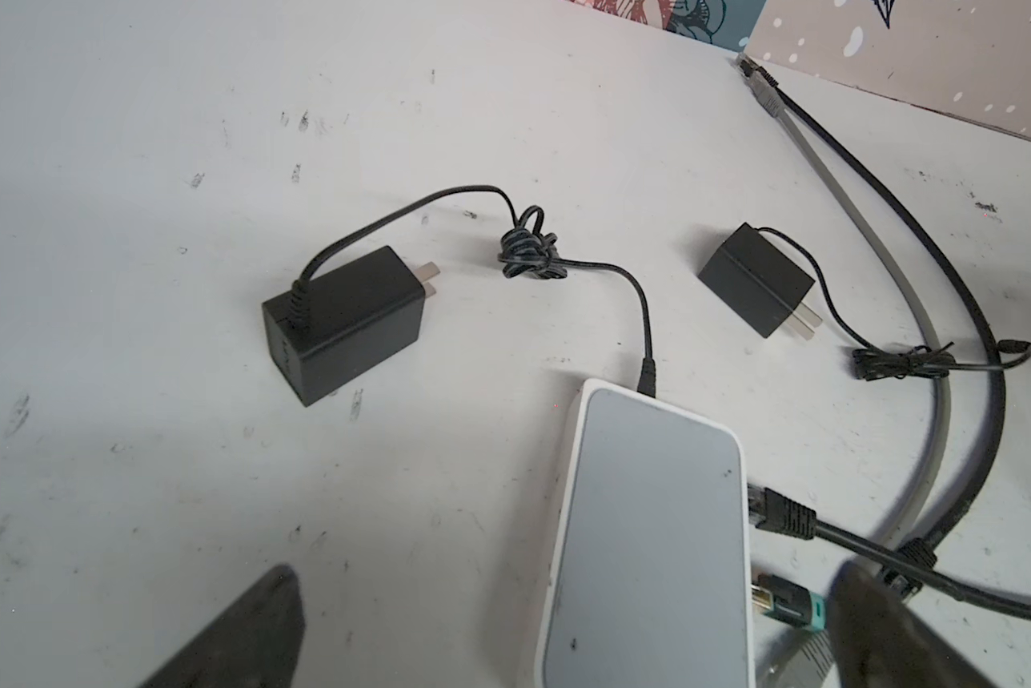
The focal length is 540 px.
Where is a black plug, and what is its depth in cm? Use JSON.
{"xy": [364, 301], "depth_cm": 18.9}
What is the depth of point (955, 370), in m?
0.32
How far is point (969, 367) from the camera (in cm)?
31.8
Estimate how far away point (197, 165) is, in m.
0.24
